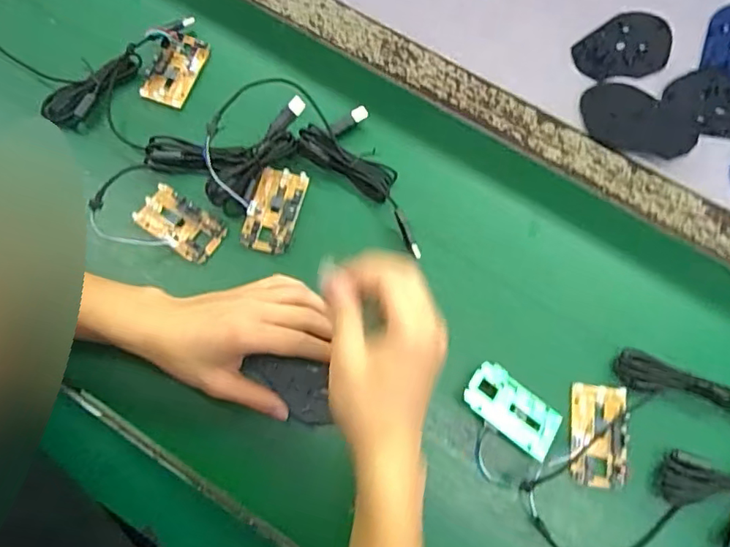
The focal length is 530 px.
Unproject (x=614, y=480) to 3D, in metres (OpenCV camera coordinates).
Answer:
(0.199, 0.165, 0.425)

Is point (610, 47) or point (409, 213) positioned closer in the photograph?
point (409, 213)

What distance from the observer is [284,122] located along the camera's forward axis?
501mm

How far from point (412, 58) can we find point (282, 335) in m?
0.319

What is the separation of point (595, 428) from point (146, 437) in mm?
372

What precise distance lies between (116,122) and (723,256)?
59.8 cm

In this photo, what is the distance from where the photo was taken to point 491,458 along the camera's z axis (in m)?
0.436

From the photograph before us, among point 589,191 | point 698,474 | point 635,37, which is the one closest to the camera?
point 698,474

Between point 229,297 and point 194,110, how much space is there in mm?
214

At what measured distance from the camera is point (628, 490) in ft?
1.416

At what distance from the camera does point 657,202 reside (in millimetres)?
501

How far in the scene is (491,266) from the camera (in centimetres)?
48.2

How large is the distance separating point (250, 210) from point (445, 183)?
0.600 ft

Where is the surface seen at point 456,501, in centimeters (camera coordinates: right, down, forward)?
(7.4, 18.5, 43.2)

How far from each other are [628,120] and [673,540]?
14.66 inches

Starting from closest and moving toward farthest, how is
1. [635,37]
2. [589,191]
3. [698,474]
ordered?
[698,474]
[589,191]
[635,37]

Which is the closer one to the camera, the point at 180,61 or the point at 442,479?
the point at 442,479

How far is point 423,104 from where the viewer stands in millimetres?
533

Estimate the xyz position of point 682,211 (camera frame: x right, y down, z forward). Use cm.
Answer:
(29.6, -5.8, 49.8)

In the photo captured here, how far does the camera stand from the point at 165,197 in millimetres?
501

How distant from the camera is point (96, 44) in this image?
56.4 cm

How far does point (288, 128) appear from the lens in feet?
1.644

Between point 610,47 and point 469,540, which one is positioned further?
point 610,47
